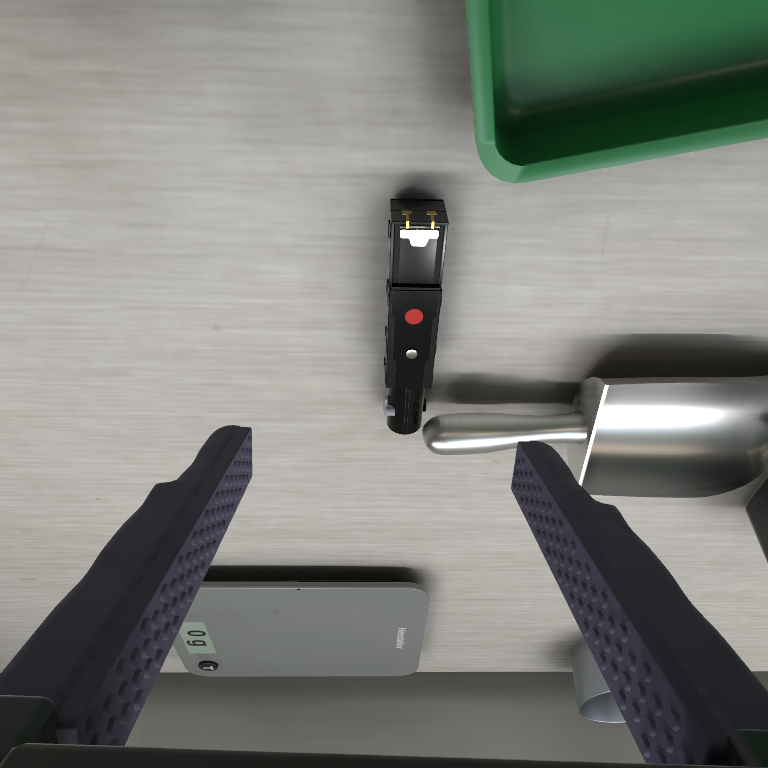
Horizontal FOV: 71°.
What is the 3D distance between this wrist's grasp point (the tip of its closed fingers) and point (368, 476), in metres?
0.19

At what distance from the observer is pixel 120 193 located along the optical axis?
0.23 meters

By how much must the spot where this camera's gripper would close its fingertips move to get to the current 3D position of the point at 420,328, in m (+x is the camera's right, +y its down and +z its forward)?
(0.016, -0.048, 0.076)

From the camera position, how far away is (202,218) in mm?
234

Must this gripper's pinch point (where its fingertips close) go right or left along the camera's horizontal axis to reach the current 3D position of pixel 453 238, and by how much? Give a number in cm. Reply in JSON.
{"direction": "right", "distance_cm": 3.1}

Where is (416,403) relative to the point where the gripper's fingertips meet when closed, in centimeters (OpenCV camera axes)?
(1.7, -1.3, 11.2)

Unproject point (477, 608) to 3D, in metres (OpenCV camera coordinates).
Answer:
(0.082, 0.197, 0.469)

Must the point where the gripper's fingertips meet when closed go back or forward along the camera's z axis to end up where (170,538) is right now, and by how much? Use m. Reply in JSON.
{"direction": "back", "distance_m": 0.061}

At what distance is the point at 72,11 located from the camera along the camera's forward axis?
185 millimetres

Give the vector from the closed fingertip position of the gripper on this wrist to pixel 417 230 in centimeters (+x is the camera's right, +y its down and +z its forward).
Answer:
(1.3, -8.5, 4.8)

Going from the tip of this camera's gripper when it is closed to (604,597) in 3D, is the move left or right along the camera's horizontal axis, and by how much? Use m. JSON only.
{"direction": "right", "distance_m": 0.041}

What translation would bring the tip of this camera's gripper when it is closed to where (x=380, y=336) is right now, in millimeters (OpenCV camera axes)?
(-2, -48, 110)

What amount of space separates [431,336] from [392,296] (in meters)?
0.03

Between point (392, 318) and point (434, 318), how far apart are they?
0.062 feet

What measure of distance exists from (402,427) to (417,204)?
0.386 ft

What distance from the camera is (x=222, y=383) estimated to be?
296 millimetres

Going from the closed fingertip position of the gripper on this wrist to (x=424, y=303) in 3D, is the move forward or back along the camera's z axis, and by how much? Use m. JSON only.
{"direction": "forward", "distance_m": 0.067}

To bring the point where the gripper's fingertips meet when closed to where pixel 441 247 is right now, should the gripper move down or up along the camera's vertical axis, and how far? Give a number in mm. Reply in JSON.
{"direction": "up", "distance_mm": 79}

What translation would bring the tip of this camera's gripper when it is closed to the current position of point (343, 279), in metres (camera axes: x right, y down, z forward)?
(-0.019, -0.073, 0.088)

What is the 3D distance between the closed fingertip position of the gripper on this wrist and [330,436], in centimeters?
16.2
